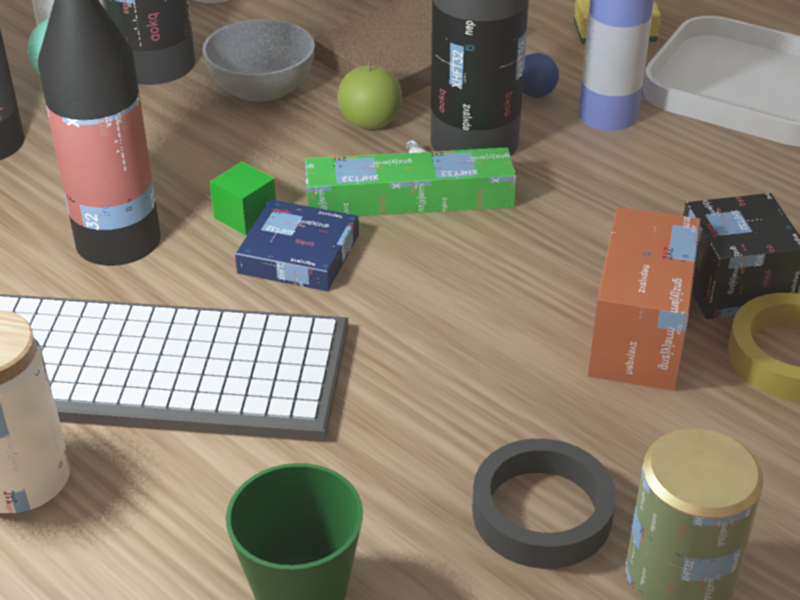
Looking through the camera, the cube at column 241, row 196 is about forty-five inches away.
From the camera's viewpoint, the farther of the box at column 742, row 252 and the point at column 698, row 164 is the point at column 698, row 164.
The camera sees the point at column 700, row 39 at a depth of fifty-seven inches.
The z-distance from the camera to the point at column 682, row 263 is forty inches.
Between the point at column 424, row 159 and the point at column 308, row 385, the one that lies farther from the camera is the point at column 424, row 159.
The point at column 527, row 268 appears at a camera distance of forty-five inches.
